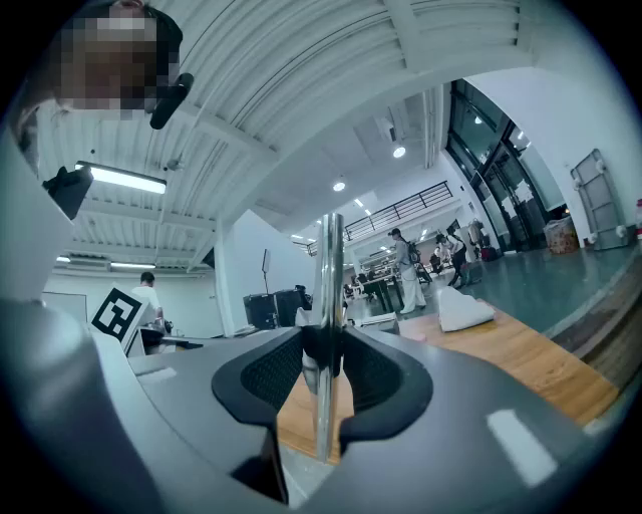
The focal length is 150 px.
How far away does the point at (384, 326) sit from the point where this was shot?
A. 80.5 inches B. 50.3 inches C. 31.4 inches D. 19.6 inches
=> C
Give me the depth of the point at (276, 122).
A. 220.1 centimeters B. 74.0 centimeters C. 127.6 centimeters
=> C
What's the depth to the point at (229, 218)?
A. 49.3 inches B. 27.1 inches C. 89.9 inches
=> C
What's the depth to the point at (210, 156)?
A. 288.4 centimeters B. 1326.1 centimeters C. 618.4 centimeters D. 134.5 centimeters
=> D
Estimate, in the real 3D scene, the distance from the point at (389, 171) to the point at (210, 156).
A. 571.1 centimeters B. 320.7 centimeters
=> A
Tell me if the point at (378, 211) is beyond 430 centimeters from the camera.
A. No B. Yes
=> B
